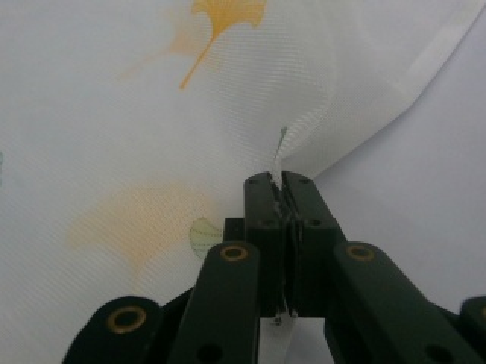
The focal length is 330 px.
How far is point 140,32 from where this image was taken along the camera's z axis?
177 mm

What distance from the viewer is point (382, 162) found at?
0.423 feet

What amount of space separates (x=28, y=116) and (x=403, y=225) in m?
0.17

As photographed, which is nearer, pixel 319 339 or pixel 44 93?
pixel 319 339

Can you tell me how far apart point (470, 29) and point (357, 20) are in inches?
2.17

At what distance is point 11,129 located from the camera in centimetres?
15.0

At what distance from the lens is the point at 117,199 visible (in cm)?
13.4

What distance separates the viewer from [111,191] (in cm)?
13.6

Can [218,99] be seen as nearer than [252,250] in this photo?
No

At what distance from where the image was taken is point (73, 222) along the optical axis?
130mm

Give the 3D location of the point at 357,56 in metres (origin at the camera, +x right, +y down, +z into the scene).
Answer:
(0.056, -0.061, 0.158)

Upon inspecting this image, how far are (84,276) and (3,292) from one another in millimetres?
28

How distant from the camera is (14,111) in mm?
155

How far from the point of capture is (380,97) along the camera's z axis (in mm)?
139

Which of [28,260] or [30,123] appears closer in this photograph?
[28,260]

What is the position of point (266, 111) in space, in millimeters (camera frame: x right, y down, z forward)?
(10, -30, 140)

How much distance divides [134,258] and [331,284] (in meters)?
0.08
